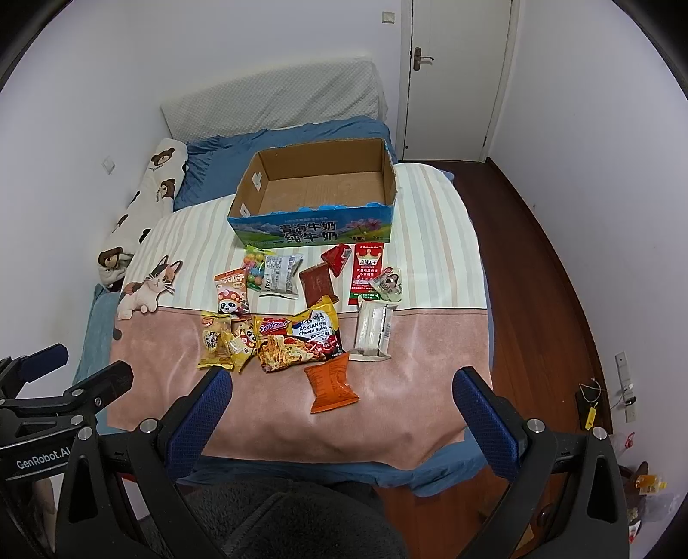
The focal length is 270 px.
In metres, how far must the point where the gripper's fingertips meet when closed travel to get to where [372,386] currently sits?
0.351

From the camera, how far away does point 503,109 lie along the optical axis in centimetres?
138.0

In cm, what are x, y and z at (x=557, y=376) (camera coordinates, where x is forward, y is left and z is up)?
(106.5, -118.9, -47.4)

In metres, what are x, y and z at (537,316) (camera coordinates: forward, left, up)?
(1.239, -1.118, -0.150)

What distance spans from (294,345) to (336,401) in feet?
0.400

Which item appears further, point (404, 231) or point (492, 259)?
point (492, 259)

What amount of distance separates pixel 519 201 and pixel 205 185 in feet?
6.896

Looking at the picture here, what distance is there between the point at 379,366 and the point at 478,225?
1487 mm

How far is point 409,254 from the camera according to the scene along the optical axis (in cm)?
55.8

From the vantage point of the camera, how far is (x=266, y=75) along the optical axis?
3.418ft

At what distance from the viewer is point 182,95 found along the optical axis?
1.005 metres

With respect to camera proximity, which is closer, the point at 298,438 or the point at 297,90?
the point at 298,438

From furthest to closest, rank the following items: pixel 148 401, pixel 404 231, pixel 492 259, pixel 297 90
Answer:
pixel 492 259 → pixel 297 90 → pixel 404 231 → pixel 148 401

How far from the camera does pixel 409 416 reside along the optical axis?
42.9 centimetres

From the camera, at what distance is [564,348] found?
1.135 meters

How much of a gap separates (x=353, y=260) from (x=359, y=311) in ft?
0.367

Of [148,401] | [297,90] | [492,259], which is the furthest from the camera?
[492,259]

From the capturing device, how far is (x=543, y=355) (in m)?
1.130

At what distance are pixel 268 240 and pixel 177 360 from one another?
316 millimetres

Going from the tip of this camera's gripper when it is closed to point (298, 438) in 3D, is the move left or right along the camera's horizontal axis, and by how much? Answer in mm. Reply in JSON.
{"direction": "left", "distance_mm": 84}

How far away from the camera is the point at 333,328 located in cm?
48.9

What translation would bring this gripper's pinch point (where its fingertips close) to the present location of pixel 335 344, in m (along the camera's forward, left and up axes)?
(0.349, 0.017, -0.062)

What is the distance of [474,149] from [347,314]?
2036 millimetres

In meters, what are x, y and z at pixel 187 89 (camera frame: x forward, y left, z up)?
(0.981, 0.894, 1.151)

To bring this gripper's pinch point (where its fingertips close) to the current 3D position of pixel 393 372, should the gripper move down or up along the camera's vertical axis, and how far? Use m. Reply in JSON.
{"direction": "down", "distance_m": 0.113}

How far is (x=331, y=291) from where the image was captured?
52.6 centimetres

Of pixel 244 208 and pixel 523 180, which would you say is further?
pixel 523 180
